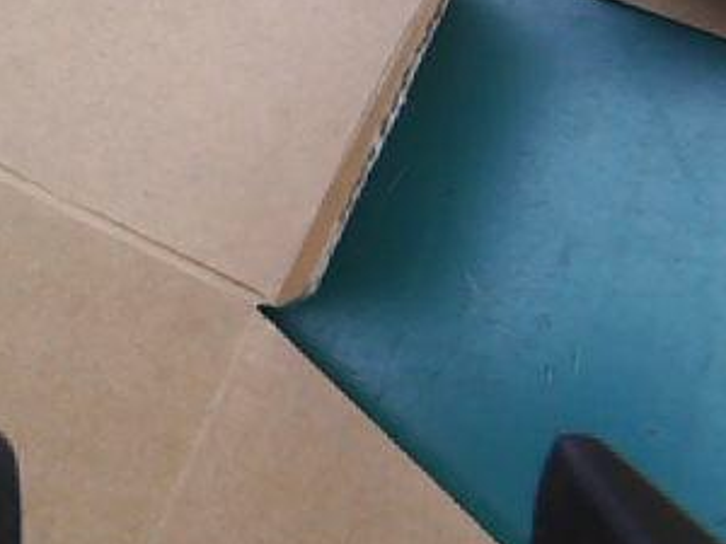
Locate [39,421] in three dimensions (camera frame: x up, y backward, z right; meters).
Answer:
(-0.037, -0.290, -0.079)

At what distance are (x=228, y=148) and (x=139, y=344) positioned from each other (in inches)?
2.06

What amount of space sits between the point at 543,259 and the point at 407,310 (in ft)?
0.107

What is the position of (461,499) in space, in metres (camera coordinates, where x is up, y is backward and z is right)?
(-0.050, -0.273, 0.021)

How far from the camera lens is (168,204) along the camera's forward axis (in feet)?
0.950

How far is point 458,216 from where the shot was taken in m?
0.278

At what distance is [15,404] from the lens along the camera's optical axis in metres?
0.292

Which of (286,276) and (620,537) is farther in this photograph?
(286,276)

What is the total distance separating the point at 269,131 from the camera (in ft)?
0.942

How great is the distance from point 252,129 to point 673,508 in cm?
19.6

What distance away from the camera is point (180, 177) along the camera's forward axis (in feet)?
0.951

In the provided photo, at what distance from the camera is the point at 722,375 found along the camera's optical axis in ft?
0.872

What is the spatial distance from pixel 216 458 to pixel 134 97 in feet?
0.299

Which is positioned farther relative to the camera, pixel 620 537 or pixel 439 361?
pixel 439 361

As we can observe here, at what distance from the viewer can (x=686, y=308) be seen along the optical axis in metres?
0.268

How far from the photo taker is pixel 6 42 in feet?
0.988

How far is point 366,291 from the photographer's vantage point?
0.281 m

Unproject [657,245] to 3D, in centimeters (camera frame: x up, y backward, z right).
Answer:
(0.6, -27.0, 6.4)

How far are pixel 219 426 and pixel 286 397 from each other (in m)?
0.018

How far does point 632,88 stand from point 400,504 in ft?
0.352
